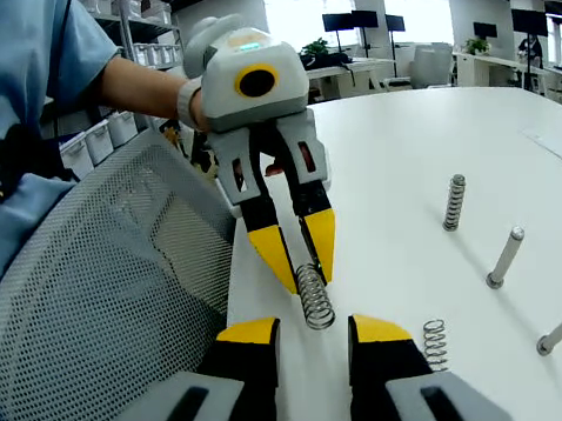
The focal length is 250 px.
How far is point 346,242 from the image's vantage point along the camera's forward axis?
0.789 ft

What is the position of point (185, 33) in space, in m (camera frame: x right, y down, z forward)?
(-1.914, -3.203, 3.498)

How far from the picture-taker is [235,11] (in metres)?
3.32

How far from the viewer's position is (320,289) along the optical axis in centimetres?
13.5

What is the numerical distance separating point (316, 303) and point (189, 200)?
233mm

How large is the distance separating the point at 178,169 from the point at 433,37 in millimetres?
5394

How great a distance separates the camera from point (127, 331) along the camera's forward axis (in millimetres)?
171

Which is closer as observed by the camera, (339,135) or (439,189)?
(439,189)

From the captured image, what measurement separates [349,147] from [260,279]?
290mm

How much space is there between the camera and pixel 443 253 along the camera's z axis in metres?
0.19

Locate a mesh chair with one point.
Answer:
(111,311)

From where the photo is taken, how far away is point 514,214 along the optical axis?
18.9cm

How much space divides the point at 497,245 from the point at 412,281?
4.09 inches

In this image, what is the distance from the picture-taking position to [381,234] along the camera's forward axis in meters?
0.23

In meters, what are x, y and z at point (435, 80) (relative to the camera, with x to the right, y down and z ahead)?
(1.535, -1.335, 1.912)

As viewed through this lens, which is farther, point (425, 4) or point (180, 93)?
point (425, 4)

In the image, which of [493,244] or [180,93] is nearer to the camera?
[493,244]

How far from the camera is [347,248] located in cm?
23.4
